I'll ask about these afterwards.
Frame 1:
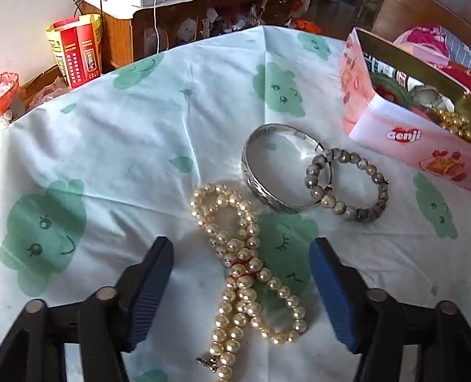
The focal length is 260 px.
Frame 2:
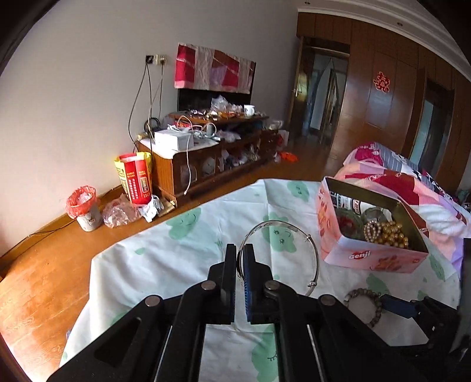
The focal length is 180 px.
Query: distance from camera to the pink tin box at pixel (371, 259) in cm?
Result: around 17.8 cm
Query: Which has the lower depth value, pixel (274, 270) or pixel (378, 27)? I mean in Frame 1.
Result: pixel (274, 270)
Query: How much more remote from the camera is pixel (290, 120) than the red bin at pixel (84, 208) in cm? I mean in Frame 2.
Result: around 203.2 cm
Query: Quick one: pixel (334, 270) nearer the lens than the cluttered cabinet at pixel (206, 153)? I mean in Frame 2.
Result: yes
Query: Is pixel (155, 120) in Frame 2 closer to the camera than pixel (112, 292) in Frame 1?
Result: no
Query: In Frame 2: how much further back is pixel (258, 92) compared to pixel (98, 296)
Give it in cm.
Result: around 181.2 cm
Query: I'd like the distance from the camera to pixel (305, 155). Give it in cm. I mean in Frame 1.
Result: around 17.7 cm
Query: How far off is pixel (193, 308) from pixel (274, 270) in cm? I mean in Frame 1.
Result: around 4.5 cm
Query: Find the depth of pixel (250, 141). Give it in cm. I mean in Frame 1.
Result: around 17.0 cm
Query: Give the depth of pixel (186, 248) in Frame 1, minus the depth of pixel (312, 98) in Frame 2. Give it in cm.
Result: -309.2 cm
